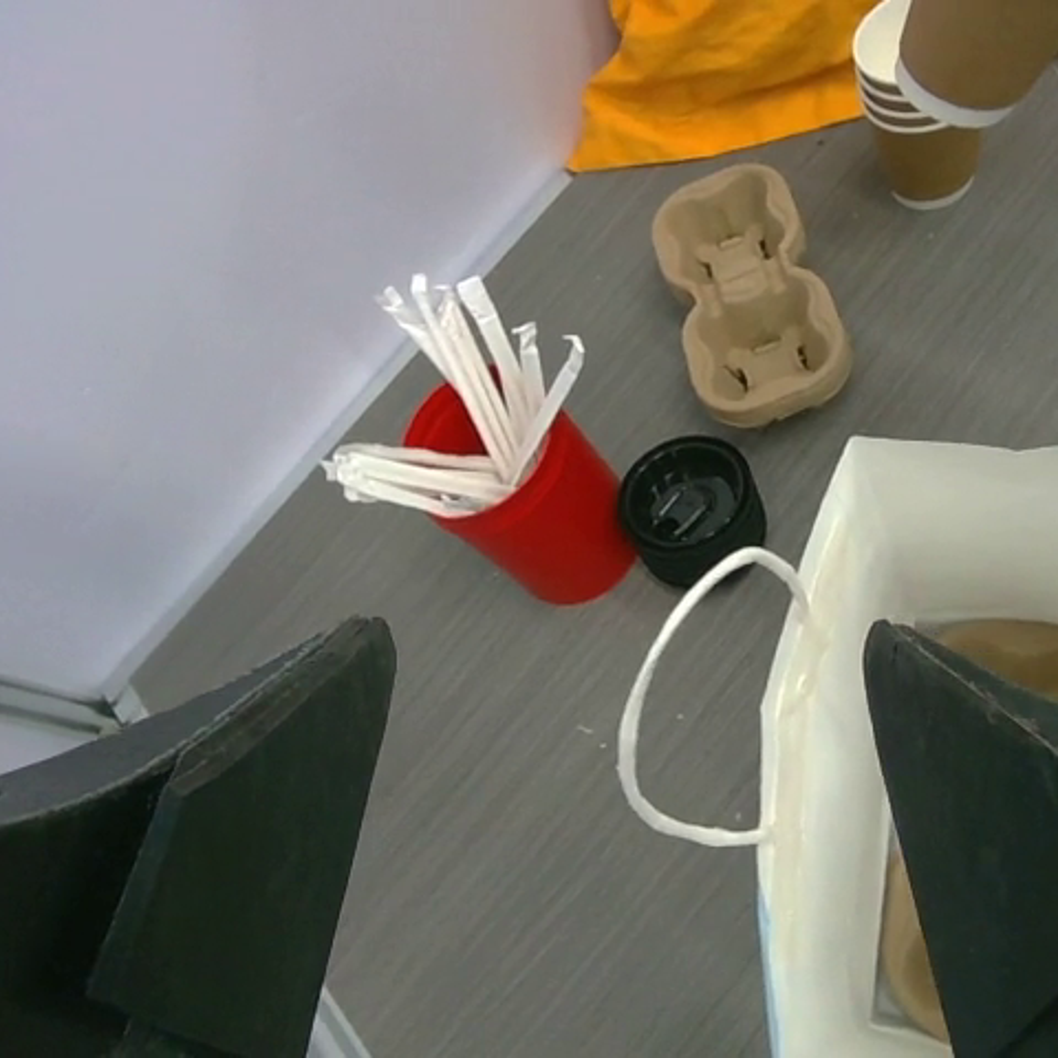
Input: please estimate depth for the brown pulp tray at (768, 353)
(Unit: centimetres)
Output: Roughly 62.4 centimetres from the viewpoint.
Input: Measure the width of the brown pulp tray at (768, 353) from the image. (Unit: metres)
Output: About 0.087 metres across.
